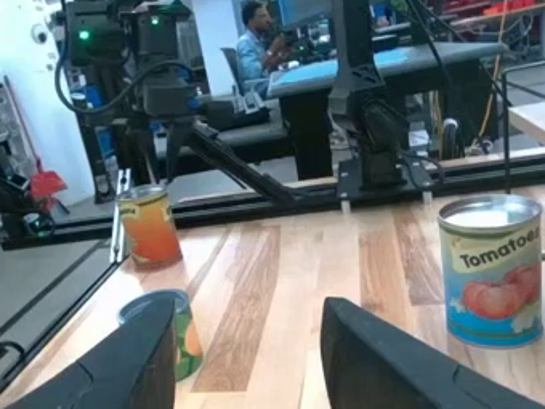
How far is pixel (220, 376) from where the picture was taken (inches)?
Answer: 16.6 in
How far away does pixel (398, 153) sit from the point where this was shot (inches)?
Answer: 29.3 in
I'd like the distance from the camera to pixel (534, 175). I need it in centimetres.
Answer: 73.8 cm
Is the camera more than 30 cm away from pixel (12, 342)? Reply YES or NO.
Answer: YES
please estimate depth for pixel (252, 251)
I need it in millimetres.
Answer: 676 mm
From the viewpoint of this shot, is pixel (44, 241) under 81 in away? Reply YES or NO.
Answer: YES
